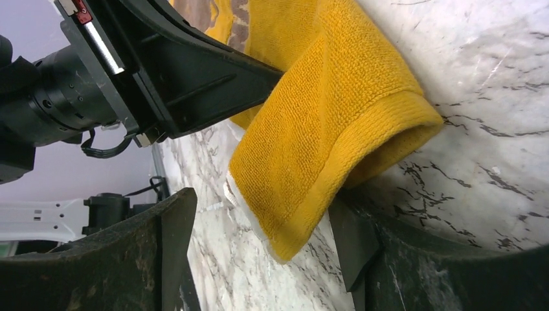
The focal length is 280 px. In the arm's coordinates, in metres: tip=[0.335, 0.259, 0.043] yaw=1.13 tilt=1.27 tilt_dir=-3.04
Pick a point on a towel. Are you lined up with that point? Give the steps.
Towel: pixel (346, 116)
Where the gripper would land, going straight down: (263, 192)
Gap right in the picture ≈ 0.053 m
Gap up in the picture ≈ 0.031 m
Picture right, in the arm's axes = (cos(yaw), sin(yaw)) = (cos(1.13), sin(1.13)) = (0.427, 0.904)
Picture up, in the arm's axes = (-sin(yaw), cos(yaw)) = (-0.904, 0.427)
Move = gap right × picture right + gap up × picture up = 0.053 × (0.427, 0.904) + 0.031 × (-0.904, 0.427) = (-0.005, 0.061) m
Target = tip + move = (0.335, 0.259) + (-0.005, 0.061) = (0.330, 0.320) m
Length of the move = √((-0.005)² + 0.061²) = 0.061 m
Lined up (within 0.02 m)? 0.061 ≥ 0.02, so no
